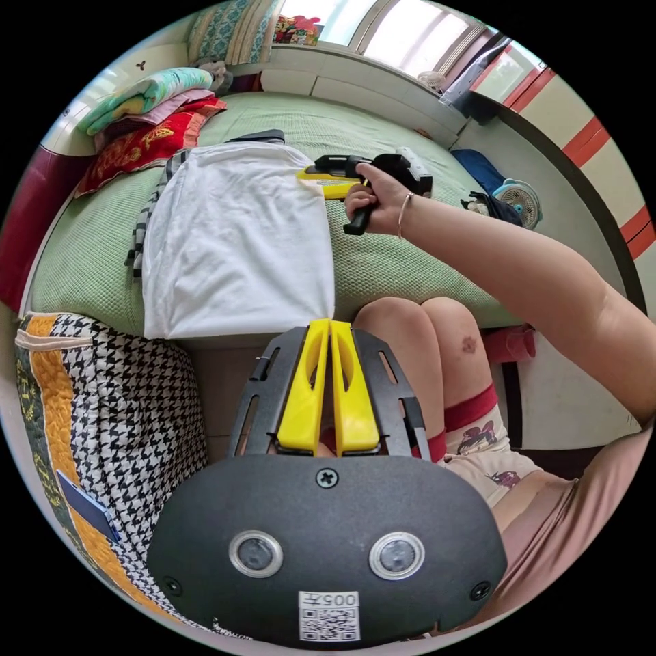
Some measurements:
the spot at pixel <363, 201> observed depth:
8.4 inches.
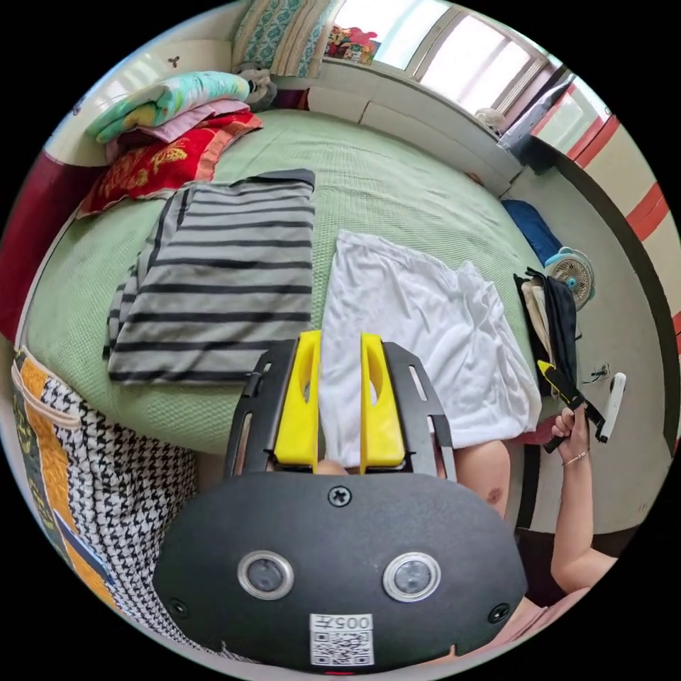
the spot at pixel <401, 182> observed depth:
19.8 inches.
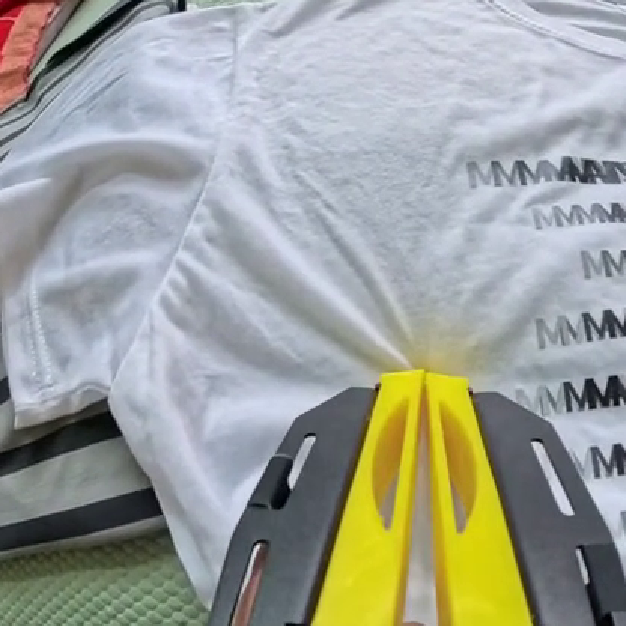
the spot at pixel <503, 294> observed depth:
6.0 inches.
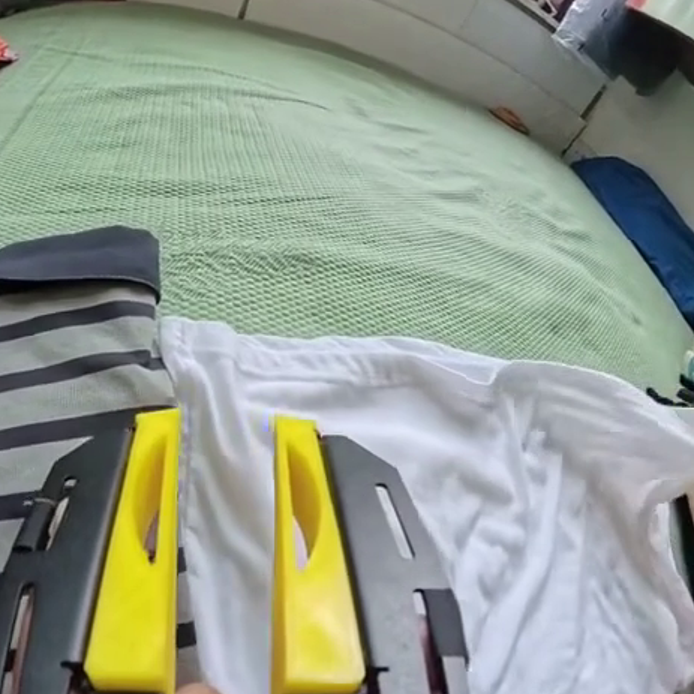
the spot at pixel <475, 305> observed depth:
18.4 inches.
